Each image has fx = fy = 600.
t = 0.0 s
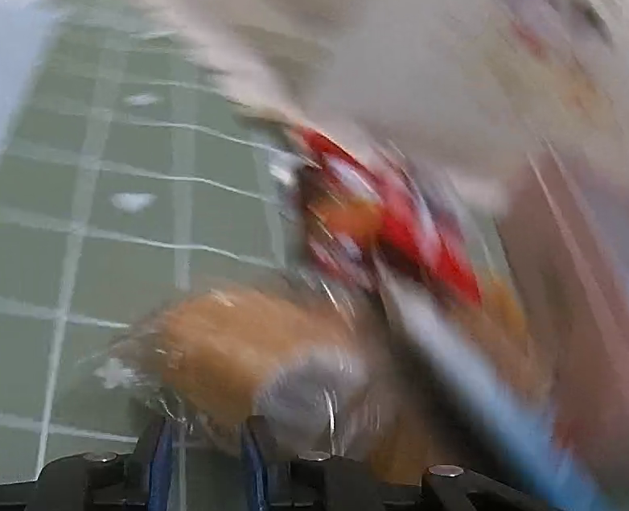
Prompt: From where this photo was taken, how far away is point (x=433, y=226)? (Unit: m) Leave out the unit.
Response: 0.300

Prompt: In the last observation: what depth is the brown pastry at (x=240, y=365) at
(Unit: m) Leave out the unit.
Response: 0.165

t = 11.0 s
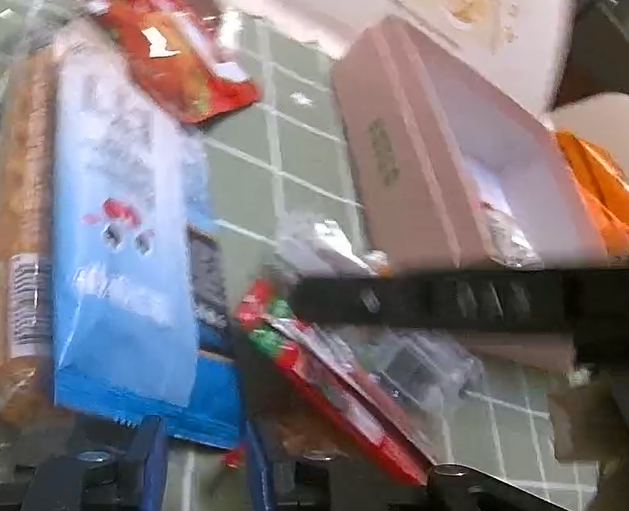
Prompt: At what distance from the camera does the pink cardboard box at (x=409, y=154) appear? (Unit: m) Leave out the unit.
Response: 0.318

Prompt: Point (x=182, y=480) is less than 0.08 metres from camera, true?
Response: nope

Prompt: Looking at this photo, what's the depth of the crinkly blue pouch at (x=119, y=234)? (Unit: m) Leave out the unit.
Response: 0.169

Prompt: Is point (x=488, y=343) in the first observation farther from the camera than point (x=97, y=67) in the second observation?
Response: yep

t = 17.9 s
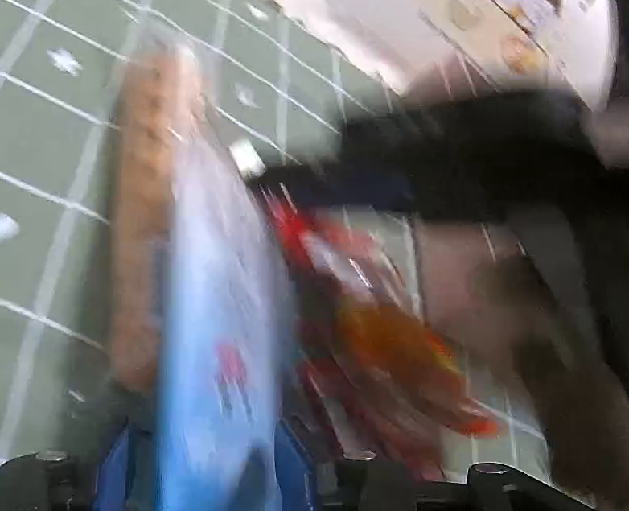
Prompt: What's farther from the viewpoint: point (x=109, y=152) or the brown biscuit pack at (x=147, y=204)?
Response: point (x=109, y=152)

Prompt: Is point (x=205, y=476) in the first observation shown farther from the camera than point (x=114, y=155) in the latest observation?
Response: nope

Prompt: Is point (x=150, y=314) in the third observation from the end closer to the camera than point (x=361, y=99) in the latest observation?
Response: yep

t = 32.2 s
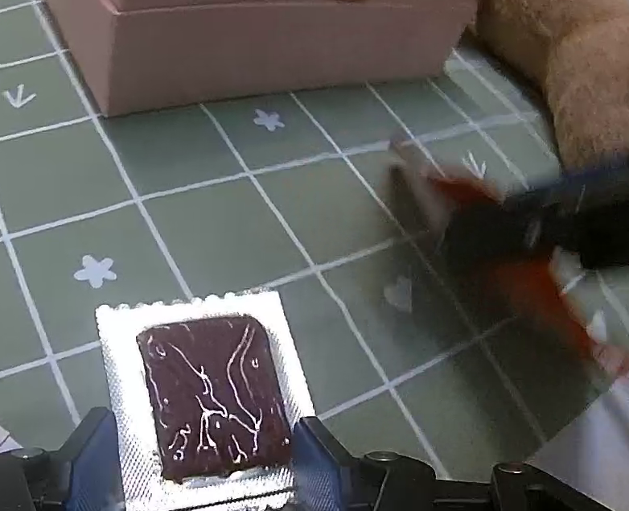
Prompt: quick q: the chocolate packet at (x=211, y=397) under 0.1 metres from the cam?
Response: nope

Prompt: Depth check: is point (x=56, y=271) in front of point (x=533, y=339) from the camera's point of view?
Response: yep

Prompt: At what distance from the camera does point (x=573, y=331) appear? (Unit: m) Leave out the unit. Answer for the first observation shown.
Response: 0.300

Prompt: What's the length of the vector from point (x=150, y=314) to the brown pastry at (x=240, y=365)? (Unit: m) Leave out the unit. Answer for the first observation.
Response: 0.082

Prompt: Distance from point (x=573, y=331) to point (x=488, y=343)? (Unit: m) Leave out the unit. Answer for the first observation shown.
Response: 0.073

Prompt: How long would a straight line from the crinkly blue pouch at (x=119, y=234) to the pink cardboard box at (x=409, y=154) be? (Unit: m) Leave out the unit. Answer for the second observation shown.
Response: 0.190

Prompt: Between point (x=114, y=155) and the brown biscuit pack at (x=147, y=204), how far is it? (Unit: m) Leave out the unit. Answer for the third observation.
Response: 0.048

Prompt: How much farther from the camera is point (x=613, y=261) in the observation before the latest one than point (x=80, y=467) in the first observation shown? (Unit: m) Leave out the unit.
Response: 0.093

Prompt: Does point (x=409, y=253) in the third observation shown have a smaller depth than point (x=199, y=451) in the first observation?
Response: nope

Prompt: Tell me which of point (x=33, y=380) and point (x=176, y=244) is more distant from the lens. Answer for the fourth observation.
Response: point (x=176, y=244)

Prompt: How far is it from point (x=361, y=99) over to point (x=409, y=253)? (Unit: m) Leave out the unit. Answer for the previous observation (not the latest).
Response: 0.128

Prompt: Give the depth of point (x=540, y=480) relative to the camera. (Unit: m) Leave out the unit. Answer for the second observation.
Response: 0.329

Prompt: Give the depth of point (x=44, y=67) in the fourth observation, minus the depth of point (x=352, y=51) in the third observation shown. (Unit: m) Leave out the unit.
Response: -0.206

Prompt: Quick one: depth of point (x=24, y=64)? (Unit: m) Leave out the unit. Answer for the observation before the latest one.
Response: 0.222

